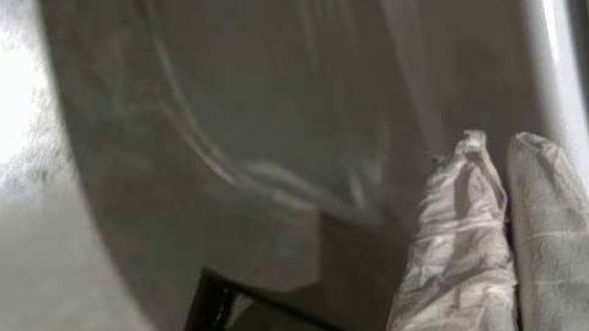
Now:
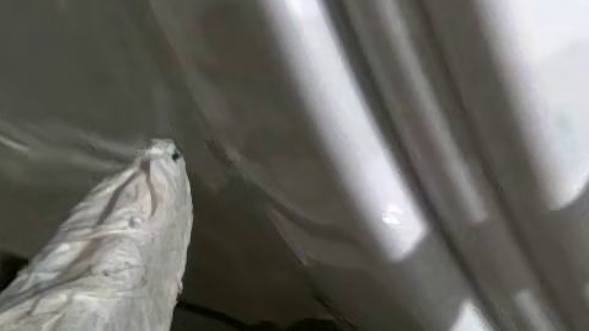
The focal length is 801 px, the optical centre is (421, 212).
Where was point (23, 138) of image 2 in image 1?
[238, 173]
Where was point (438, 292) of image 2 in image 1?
out of view
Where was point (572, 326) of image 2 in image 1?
out of view
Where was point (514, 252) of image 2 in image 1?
out of view
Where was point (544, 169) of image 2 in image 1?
out of view
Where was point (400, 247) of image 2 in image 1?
out of view
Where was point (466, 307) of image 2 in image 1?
out of view
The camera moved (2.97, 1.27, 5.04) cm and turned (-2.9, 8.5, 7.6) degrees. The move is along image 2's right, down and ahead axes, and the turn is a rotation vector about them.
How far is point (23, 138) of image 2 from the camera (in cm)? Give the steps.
Same point in image 1: (238, 173)
Lens distortion: small
Without the rotation = (238, 173) rotated by (2.9, -8.5, -7.6) degrees = (101, 163)
Disparity in x = 101 - 23 = 78 px
Pixels from centre = 101 - 421 = -320 px
Depth = (focal length * move right - pixels from centre * move ahead) / disparity = (801 * 2.97 - (-320) * 5.04) / 78 = (2378.97 - (-1612.8)) / 78 = 3991.77 / 78 = 51.2 cm
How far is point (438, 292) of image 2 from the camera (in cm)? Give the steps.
Same point in image 1: out of view, so can't triangulate
Estimated depth ≈ 17.4 cm
